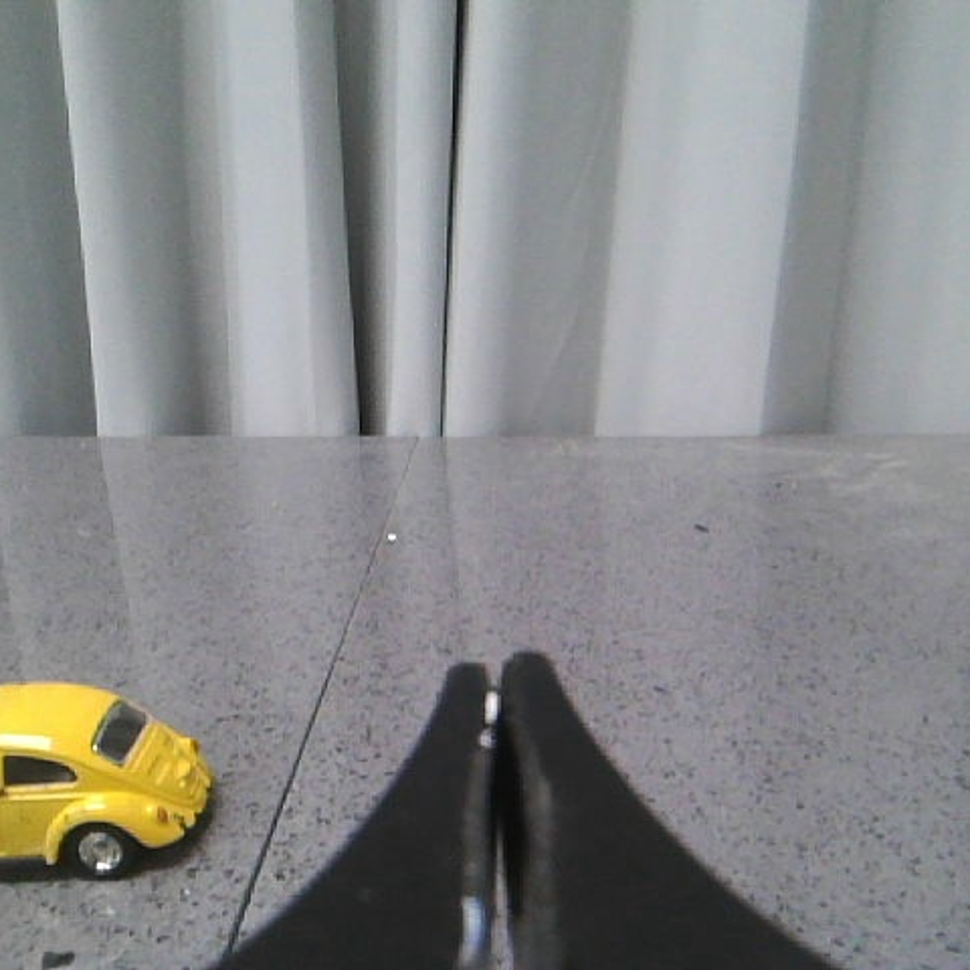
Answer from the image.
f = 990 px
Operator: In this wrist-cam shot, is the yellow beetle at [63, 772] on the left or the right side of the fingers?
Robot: Left.
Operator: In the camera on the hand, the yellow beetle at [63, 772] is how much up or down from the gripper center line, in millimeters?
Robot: 101 millimeters down.
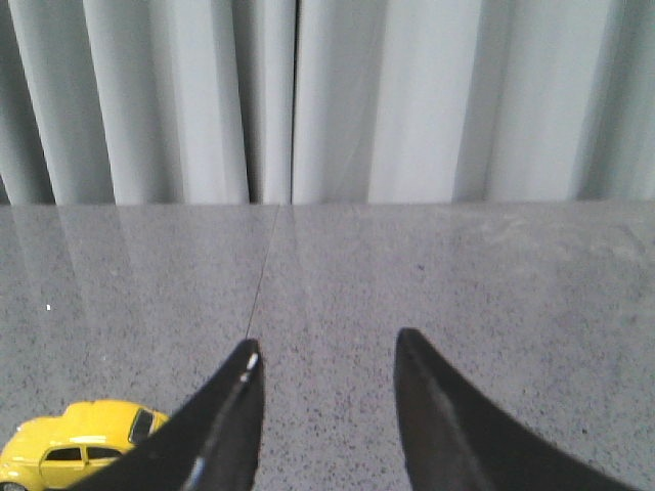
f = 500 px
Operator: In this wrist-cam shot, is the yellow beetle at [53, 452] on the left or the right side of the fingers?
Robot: Left.
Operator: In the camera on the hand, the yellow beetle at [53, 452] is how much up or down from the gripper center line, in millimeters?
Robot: 146 millimeters down.
